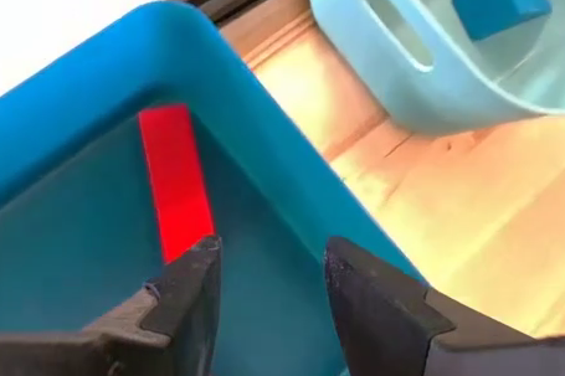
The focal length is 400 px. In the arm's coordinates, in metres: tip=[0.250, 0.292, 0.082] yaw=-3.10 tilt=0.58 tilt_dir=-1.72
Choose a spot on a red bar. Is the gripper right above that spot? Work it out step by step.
Red bar: at (184, 215)
Where the gripper would land: (242, 264)
Error right in the image ≈ -0.029 m
Error up in the image ≈ 0.021 m
Image right, in the arm's axes = (cos(yaw), sin(yaw)) = (cos(-3.10), sin(-3.10)) = (-0.999, -0.042)
Image up, in the arm's axes = (-sin(yaw), cos(yaw)) = (0.042, -0.999)
Move = error right × image right + error up × image up = -0.029 × (-0.999, -0.042) + 0.021 × (0.042, -0.999) = (0.030, -0.020) m
New position = tip + move = (0.250, 0.292) + (0.030, -0.020) = (0.280, 0.272) m
Distance to move = √(0.030² + (-0.020)²) = 0.036 m
Lined up (within 0.02 m)? 0.036 ≥ 0.02, so no
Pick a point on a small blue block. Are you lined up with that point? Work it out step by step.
Small blue block: at (504, 0)
Where the gripper would land: (242, 264)
Error right in the image ≈ 0.142 m
Error up in the image ≈ 0.141 m
Image right, in the arm's axes = (cos(yaw), sin(yaw)) = (cos(-3.10), sin(-3.10)) = (-0.999, -0.042)
Image up, in the arm's axes = (-sin(yaw), cos(yaw)) = (0.042, -0.999)
Move = error right × image right + error up × image up = 0.142 × (-0.999, -0.042) + 0.141 × (0.042, -0.999) = (-0.136, -0.147) m
New position = tip + move = (0.250, 0.292) + (-0.136, -0.147) = (0.114, 0.145) m
Distance to move = √((-0.136)² + (-0.147)²) = 0.200 m
Lined up (within 0.02 m)? 0.200 ≥ 0.02, so no
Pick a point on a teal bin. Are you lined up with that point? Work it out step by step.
Teal bin: at (1, 231)
Where the gripper would land: (242, 264)
Error right in the image ≈ -0.113 m
Error up in the image ≈ 0.015 m
Image right, in the arm's axes = (cos(yaw), sin(yaw)) = (cos(-3.10), sin(-3.10)) = (-0.999, -0.042)
Image up, in the arm's axes = (-sin(yaw), cos(yaw)) = (0.042, -0.999)
Move = error right × image right + error up × image up = -0.113 × (-0.999, -0.042) + 0.015 × (0.042, -0.999) = (0.114, -0.010) m
New position = tip + move = (0.250, 0.292) + (0.114, -0.010) = (0.364, 0.282) m
Distance to move = √(0.114² + (-0.010)²) = 0.114 m
Lined up (within 0.02 m)? 0.114 ≥ 0.02, so no
